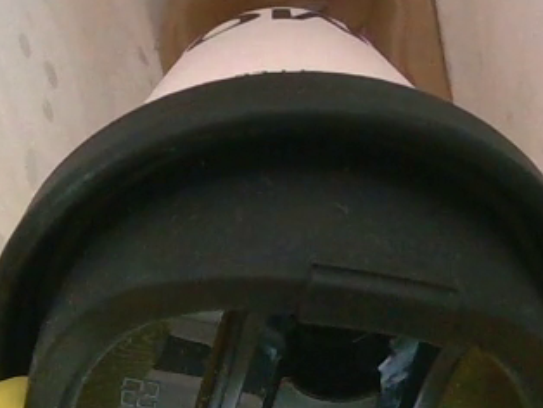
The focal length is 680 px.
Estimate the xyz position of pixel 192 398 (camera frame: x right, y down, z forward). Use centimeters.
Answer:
(-0.9, 2.1, 7.6)

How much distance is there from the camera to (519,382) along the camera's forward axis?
0.072 m

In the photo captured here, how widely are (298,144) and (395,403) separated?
31 mm

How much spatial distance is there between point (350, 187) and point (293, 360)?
2.0 centimetres

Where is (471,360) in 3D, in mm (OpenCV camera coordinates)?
(21, 17, 73)

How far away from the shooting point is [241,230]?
70mm

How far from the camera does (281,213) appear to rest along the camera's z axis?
0.234 feet

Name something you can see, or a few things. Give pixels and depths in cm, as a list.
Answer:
- takeout coffee (300, 313): 6.6 cm

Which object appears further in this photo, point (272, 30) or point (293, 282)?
point (272, 30)

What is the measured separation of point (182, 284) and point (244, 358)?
0.012 m

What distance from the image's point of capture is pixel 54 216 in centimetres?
8.0

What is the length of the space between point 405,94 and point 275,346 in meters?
0.032

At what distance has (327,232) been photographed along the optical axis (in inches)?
2.74

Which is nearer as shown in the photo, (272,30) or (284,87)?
(284,87)

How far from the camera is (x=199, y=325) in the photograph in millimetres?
72

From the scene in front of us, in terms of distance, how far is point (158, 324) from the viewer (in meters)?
0.072

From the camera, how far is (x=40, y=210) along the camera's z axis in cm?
8.0

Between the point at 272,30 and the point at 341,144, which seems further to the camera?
the point at 272,30
